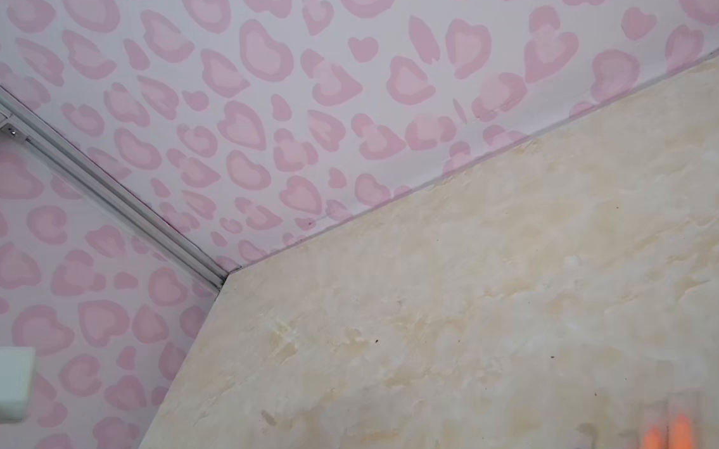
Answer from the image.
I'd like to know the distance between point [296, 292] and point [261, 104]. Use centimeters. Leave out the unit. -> 25.9
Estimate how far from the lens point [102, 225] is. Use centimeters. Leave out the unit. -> 82.9
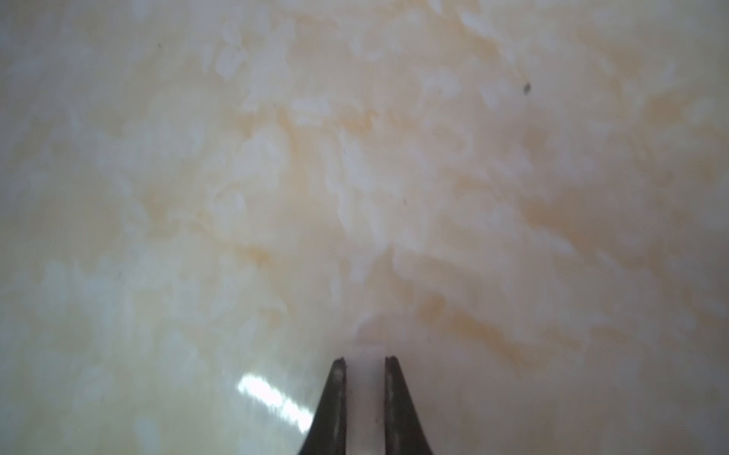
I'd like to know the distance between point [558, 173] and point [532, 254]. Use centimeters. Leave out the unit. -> 3.3
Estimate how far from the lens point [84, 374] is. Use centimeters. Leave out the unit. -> 11.7
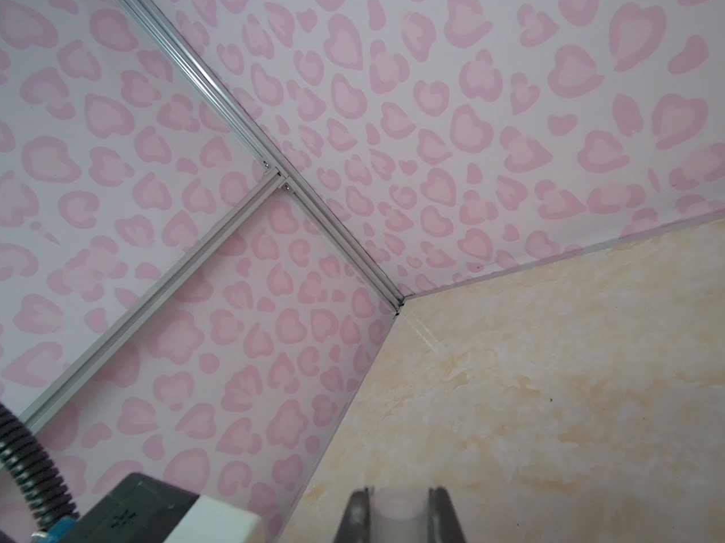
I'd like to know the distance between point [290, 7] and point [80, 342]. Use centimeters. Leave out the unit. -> 59.0
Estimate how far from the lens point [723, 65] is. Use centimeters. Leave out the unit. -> 39.6
